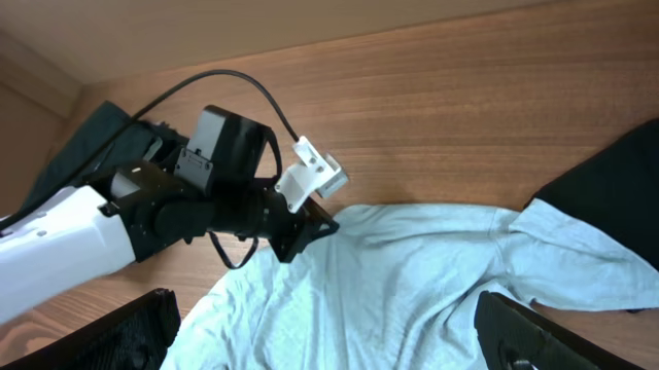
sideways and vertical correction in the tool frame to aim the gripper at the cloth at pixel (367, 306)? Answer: Right 5.0 cm, then down 24.4 cm
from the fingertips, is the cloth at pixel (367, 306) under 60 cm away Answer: Yes
